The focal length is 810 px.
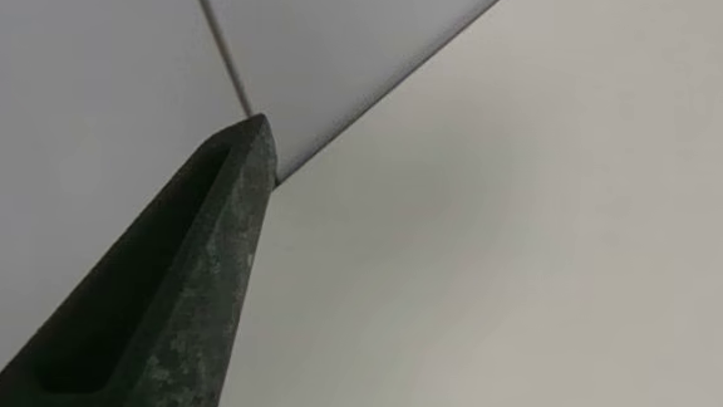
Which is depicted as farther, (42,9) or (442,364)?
(442,364)

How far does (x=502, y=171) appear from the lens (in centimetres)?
37.2

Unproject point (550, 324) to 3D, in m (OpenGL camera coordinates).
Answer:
(0.081, -0.052, -0.340)

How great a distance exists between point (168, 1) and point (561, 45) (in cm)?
21.8

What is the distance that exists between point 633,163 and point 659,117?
0.030 m

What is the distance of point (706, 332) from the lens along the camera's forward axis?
1.087 feet

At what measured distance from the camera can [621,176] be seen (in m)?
0.366

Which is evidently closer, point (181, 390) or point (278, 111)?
point (181, 390)

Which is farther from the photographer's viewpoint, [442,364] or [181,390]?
[442,364]

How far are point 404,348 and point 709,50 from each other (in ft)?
0.713

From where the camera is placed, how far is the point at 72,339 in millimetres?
87

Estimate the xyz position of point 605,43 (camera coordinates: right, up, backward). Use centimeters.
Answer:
(12.5, 8.2, -39.8)

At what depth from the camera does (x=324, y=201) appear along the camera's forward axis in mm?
373

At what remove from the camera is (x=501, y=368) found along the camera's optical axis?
334mm

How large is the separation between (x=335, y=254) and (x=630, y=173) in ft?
0.462

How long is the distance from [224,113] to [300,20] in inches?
1.73

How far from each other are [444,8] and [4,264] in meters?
0.214

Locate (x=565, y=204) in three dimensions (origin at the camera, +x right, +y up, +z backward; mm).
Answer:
(94, 0, -363)

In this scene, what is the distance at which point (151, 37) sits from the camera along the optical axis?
25.5 centimetres

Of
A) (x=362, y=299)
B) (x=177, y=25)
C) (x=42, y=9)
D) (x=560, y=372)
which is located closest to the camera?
(x=42, y=9)

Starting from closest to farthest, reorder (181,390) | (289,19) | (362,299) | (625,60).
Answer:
(181,390) < (289,19) < (362,299) < (625,60)

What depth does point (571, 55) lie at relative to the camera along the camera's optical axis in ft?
1.301

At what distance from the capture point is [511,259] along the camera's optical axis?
0.354 meters
